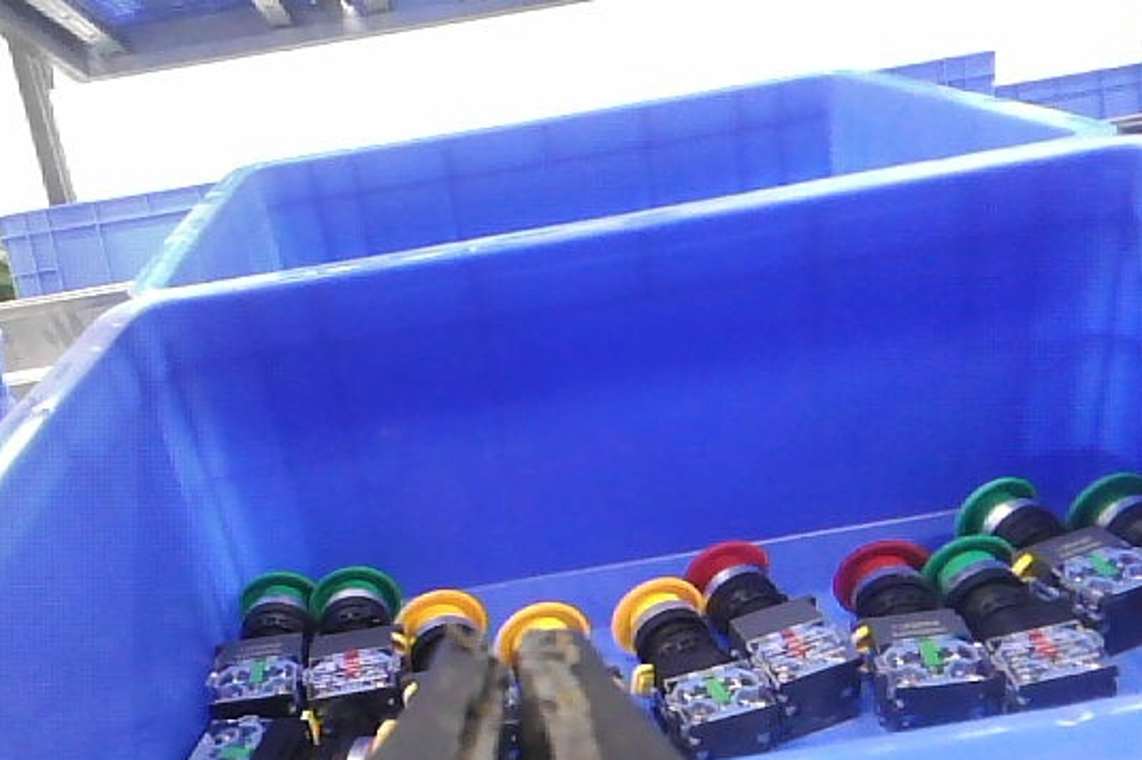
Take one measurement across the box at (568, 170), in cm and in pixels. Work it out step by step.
True size: about 41.9 cm
Opposite edges: (176, 233), (992, 102)
Apparent size = sqrt((992 - 176)^2 + (233 - 102)^2) = 826 px
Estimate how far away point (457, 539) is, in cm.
46.3
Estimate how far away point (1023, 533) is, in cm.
41.2
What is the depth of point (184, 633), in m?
0.387
